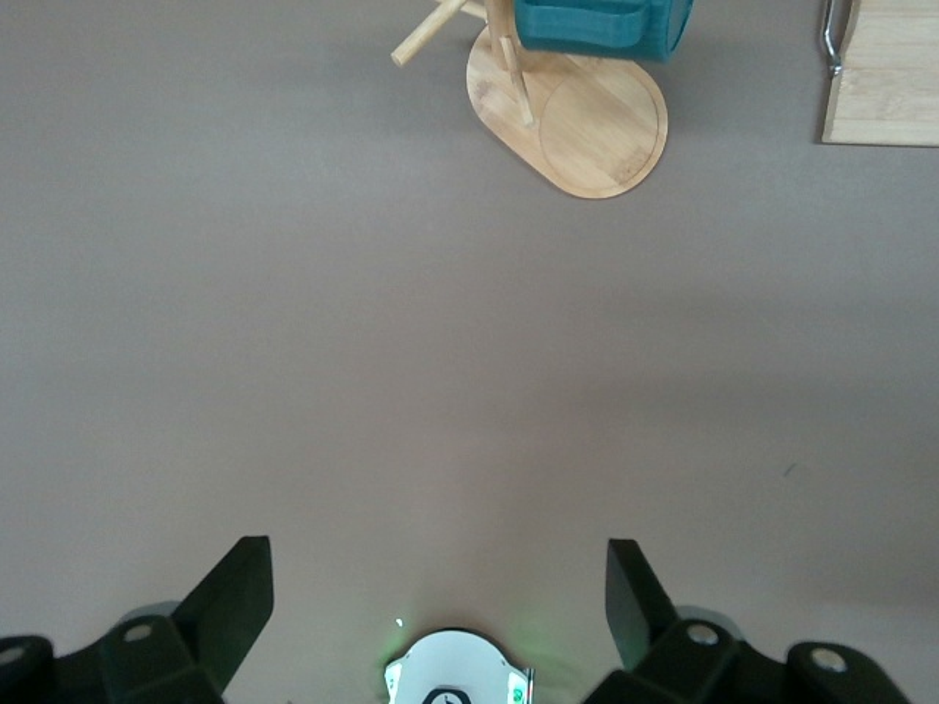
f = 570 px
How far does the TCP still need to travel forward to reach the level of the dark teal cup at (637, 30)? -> 18.2cm
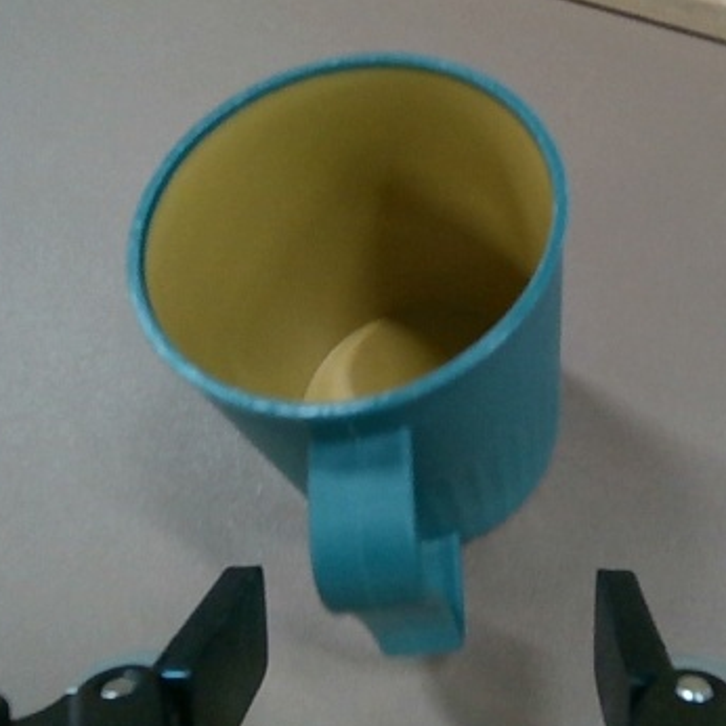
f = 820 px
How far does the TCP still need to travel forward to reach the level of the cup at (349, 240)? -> 5.6cm
